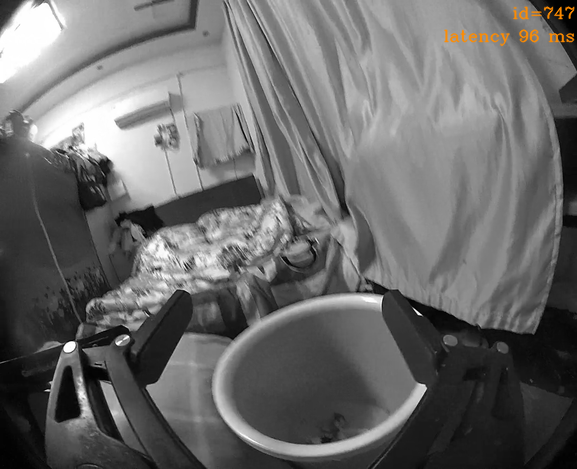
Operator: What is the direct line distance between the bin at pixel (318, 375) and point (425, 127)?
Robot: Roughly 49.7 cm.
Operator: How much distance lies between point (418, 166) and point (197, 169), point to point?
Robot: Roughly 265.0 cm.
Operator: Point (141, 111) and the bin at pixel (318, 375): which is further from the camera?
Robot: Point (141, 111).
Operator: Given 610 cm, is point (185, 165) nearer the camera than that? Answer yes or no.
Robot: Yes.
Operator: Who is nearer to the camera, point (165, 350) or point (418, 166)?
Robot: Point (165, 350).
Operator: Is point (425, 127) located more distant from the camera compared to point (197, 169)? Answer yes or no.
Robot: No.
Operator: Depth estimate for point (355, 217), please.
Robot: Roughly 58.9 cm.
